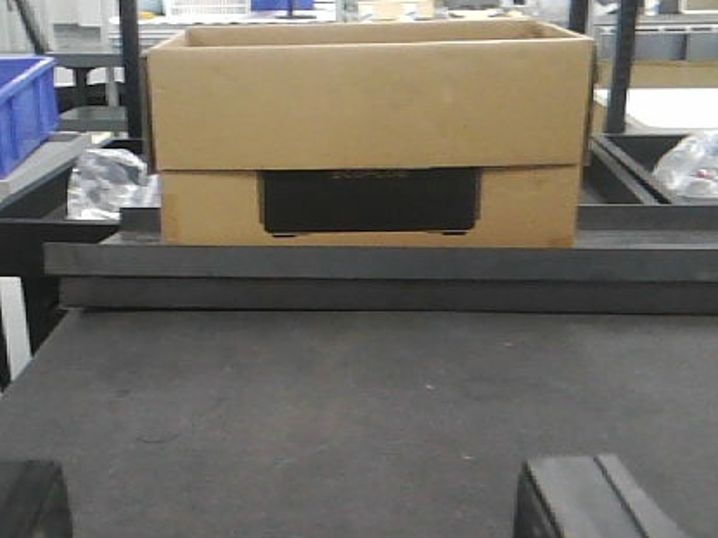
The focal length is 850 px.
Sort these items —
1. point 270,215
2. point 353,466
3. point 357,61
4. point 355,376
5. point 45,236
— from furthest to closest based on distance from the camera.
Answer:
point 45,236 > point 270,215 > point 357,61 > point 355,376 > point 353,466

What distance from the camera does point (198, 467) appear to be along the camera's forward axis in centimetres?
67.6

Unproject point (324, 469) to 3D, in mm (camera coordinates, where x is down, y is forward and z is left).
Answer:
(158, 677, 27)

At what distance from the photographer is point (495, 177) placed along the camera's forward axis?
0.944 metres

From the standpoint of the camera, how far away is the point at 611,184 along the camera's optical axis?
1.665m

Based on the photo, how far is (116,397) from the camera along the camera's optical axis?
781mm

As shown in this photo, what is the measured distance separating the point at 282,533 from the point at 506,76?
525 mm

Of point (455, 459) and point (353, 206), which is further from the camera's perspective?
point (353, 206)

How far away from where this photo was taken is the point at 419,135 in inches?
35.95

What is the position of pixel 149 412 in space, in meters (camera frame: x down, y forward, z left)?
(0.129, 0.754, 0.185)

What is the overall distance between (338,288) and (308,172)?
132mm

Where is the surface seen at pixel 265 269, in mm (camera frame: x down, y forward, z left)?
(1, 932, 100)

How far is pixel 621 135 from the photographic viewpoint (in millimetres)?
1942

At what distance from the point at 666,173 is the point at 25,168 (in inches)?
48.65

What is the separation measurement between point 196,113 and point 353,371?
0.314 metres

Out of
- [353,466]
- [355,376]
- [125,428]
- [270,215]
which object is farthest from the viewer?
[270,215]

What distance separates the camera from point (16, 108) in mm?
1589

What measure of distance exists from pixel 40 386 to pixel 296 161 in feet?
1.138

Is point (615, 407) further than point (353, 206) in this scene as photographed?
No

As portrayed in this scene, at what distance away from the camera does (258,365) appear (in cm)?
83.8

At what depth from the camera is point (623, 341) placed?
0.905 meters

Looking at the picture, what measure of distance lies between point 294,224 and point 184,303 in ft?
0.506
